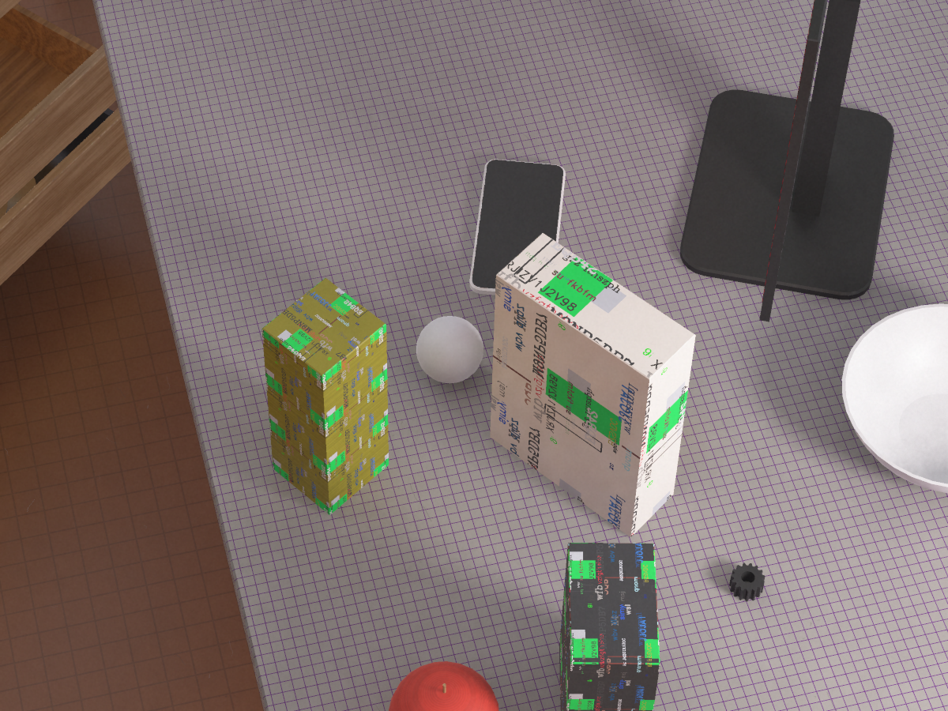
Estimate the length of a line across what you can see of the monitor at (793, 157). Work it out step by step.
True span ~ 16.9 cm
Edges: (702, 143), (888, 172)
Span in the image = sqrt((888 - 702)**2 + (172 - 143)**2) = 188 px
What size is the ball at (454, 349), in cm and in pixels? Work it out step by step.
True span ~ 5.6 cm
Edges: (416, 349), (483, 349)
Span in the image = 483 - 416 = 67 px
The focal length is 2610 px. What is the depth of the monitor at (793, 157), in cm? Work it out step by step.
Distance from the camera = focal length * true span / span in the image = 2610 * 16.9 / 188 = 234.6 cm
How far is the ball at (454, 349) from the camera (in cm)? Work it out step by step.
Distance from the camera = focal length * true span / span in the image = 2610 * 5.6 / 67 = 218.1 cm
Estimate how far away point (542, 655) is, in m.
2.057
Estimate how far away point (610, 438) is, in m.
2.044
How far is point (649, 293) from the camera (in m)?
2.275
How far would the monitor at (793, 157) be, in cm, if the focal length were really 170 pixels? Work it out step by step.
Distance from the camera = focal length * true span / span in the image = 170 * 16.9 / 188 = 15.3 cm
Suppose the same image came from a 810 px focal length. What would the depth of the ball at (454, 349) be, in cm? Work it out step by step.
Distance from the camera = focal length * true span / span in the image = 810 * 5.6 / 67 = 67.7 cm
